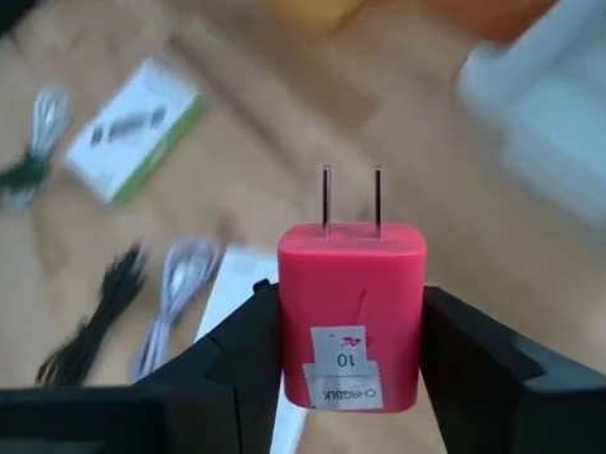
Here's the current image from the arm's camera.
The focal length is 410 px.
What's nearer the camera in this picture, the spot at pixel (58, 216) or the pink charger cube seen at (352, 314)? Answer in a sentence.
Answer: Of the spot at pixel (58, 216) and the pink charger cube seen at (352, 314), nearest the camera position is the pink charger cube seen at (352, 314).
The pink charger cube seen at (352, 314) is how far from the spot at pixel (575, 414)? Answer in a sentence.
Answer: The Euclidean distance from the spot at pixel (575, 414) to the pink charger cube seen at (352, 314) measures 45 mm.
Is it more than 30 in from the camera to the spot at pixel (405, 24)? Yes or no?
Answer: No
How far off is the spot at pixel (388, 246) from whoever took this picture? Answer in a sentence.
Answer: The spot at pixel (388, 246) appears at a camera distance of 86 mm.
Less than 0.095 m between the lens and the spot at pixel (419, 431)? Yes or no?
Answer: No
